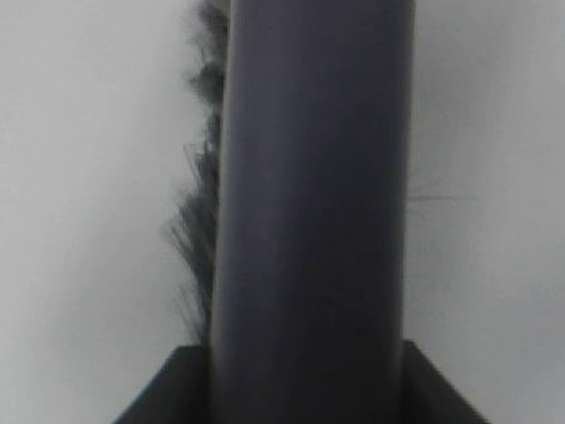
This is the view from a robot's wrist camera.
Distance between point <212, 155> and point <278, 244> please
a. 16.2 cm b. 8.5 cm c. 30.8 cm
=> b. 8.5 cm
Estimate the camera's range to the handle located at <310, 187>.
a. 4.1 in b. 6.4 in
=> a. 4.1 in
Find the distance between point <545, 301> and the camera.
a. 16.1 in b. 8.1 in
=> b. 8.1 in
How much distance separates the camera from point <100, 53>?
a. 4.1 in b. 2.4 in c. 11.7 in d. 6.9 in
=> d. 6.9 in
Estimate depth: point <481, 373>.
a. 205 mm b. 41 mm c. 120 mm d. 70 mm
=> a. 205 mm
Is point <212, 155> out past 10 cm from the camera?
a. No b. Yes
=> b. Yes
